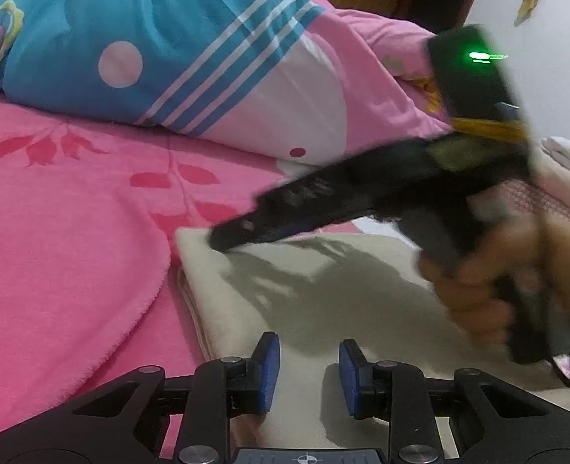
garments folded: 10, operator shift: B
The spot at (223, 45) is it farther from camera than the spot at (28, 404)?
Yes.
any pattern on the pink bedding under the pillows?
Yes, it has darker pink-red leaf or petal shapes printed on it.
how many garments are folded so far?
10 garments have been folded.
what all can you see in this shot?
Pink bedding, pillows, a pale cream cloth, a black handheld device with a hand on it, and black gripper fingers at the bottom.
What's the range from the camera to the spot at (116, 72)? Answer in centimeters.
38.8
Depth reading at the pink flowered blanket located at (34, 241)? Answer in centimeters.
20.6
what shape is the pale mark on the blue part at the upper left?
It's a roundish dot, slightly oval.
